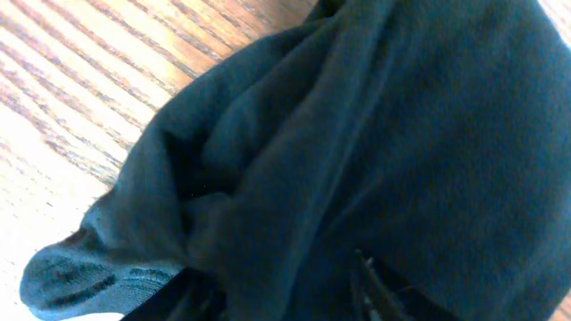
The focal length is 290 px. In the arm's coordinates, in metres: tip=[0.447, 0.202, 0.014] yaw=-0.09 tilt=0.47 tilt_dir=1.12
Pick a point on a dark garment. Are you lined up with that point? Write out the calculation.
Dark garment: at (369, 137)
Going straight down, the gripper lands at: (285, 263)
Offset right in the picture ≈ 0.027 m
Offset up in the picture ≈ 0.042 m
Picture right, in the arm's axes = (cos(yaw), sin(yaw)) = (cos(-0.09), sin(-0.09)) = (0.996, -0.090)
Picture up, in the arm's axes = (-sin(yaw), cos(yaw)) = (0.090, 0.996)
Move = offset right * picture right + offset up * picture up = 0.027 * (0.996, -0.090) + 0.042 * (0.090, 0.996) = (0.031, 0.039) m
Goal = tip + move = (0.447, 0.202) + (0.031, 0.039) = (0.478, 0.241) m
Distance to move = sqrt(0.031^2 + 0.039^2) = 0.050 m
Lined up (within 0.02 m)? 0.050 >= 0.02, so no
